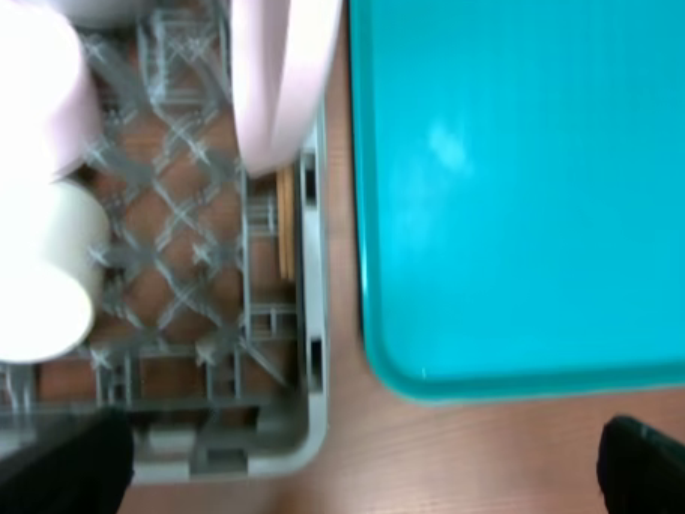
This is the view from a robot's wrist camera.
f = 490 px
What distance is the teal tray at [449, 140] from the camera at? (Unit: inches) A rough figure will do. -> 14in
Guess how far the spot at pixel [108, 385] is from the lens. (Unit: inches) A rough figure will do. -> 13in
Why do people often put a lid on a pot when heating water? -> A lid traps heat and steam, so the water boils sooner.
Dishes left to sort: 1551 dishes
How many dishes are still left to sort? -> There are 1551 dishes left to sort.
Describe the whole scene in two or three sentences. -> A grey dish rack holding white and pale pink items sits on the left, beside an empty teal tray on the right. Both rest on a brown wooden-looking surface. Dark gripper fingers show at the two bottom corners.
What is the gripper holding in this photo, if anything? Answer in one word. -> Nothing
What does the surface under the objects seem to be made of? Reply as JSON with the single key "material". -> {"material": "wood"}
